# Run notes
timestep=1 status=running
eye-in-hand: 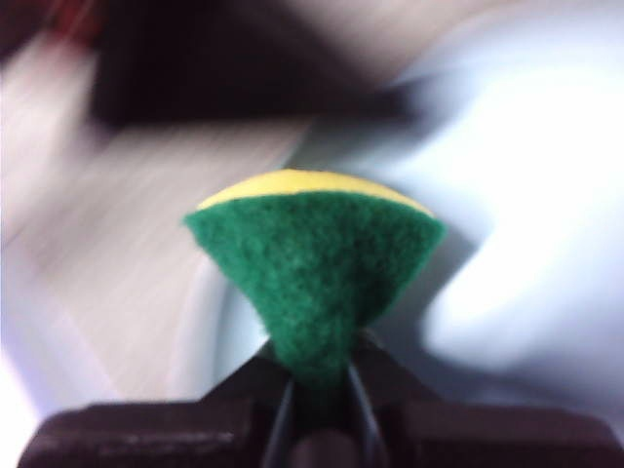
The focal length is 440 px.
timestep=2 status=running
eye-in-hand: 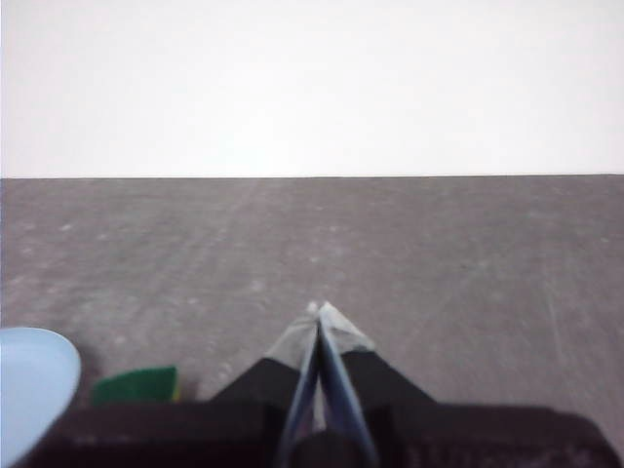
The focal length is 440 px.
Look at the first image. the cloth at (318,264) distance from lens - 9 centimeters.
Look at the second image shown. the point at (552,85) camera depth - 69 centimeters.
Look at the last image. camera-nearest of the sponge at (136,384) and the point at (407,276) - The sponge at (136,384).
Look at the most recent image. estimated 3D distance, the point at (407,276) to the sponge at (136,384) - 31 centimeters.
